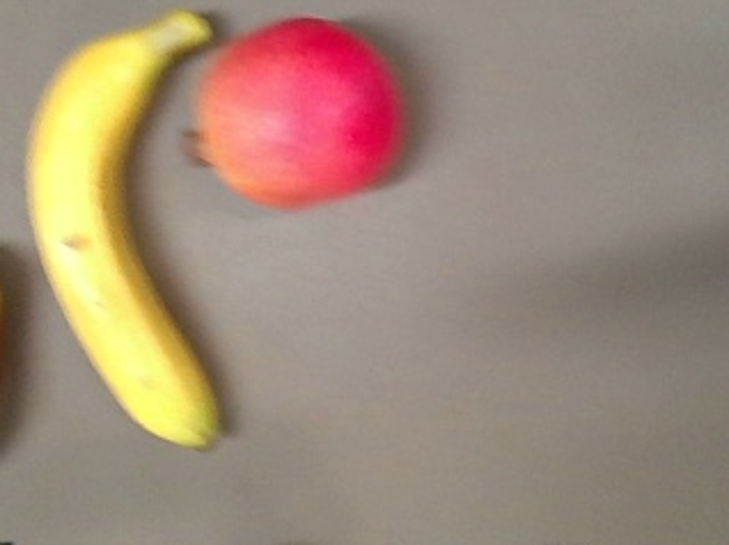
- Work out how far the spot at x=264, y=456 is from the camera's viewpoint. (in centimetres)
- 41.3 centimeters
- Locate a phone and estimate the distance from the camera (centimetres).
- I can't see the phone here.
